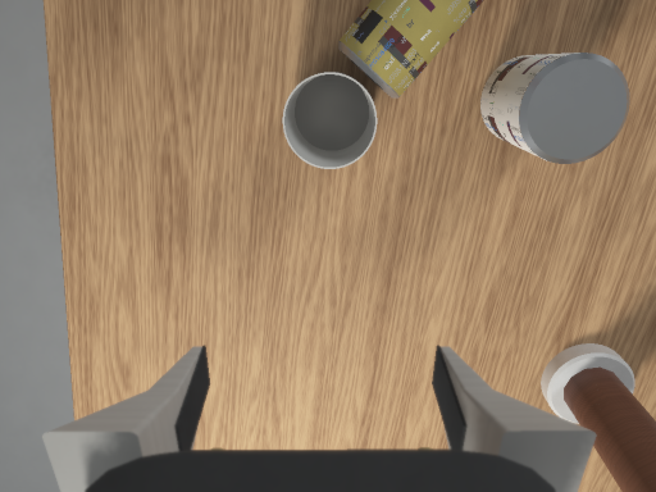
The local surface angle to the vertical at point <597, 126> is 90 degrees.
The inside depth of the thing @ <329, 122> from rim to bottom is 7.4 cm.
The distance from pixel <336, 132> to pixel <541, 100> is 17.9 cm.
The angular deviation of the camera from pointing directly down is 20 degrees.
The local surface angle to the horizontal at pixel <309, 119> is 0 degrees.
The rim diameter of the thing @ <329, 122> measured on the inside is 6.9 cm.
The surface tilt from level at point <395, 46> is 4 degrees.
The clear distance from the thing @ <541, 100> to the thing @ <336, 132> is 9.6 cm.
